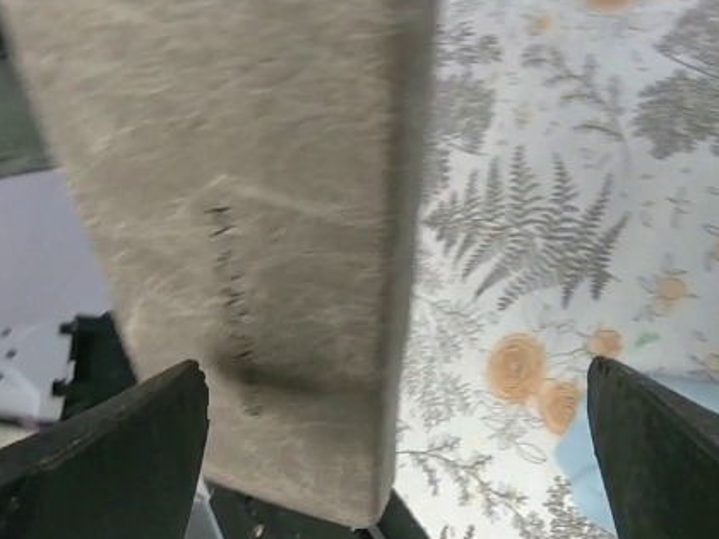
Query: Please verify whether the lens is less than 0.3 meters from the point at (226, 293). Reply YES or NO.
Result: YES
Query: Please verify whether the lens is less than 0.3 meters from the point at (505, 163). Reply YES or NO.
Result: NO
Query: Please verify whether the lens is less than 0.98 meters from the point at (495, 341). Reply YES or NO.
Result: YES
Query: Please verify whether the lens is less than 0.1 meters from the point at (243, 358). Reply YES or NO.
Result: NO
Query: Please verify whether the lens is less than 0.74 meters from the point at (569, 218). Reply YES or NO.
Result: YES
